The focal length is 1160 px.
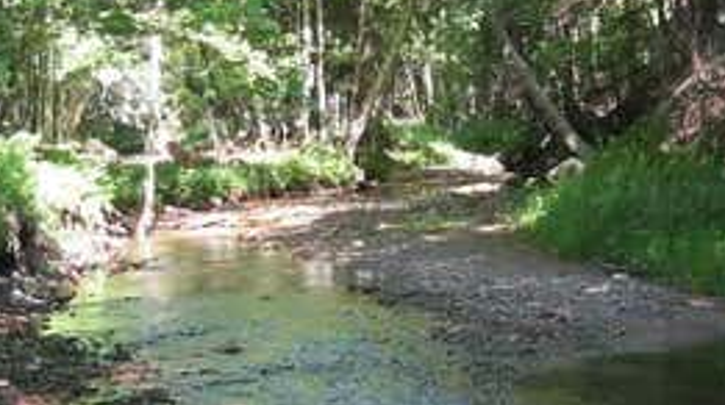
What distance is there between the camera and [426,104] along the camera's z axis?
4779 centimetres

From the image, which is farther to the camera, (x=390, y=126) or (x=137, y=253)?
(x=390, y=126)

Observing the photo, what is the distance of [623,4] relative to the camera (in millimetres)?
21452

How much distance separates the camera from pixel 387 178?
29.4 m

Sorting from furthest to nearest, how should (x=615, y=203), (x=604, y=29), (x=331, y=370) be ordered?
(x=604, y=29)
(x=615, y=203)
(x=331, y=370)

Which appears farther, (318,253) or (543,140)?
(543,140)

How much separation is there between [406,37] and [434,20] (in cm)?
98

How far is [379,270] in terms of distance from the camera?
14.7 m

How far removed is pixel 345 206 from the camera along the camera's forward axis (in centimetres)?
2318

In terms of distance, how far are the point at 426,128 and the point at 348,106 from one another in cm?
438

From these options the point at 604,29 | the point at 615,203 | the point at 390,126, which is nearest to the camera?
the point at 615,203

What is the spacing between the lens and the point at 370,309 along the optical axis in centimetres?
1208

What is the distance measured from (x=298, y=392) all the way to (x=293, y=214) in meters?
13.6

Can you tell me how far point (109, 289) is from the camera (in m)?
13.9

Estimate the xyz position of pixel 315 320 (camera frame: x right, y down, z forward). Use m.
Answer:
(-0.45, 1.14, 11.45)

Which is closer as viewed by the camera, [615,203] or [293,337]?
[293,337]

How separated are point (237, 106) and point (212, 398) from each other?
26829mm

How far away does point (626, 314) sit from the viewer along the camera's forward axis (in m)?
11.0

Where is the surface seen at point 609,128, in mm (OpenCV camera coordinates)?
(5162, -1535, 23980)

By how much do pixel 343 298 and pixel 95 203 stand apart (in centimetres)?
684

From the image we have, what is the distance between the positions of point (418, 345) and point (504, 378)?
1.50 metres

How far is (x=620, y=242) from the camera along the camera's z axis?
14.3 metres

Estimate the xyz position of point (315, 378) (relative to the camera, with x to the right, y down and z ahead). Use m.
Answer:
(-0.35, 1.33, 8.92)
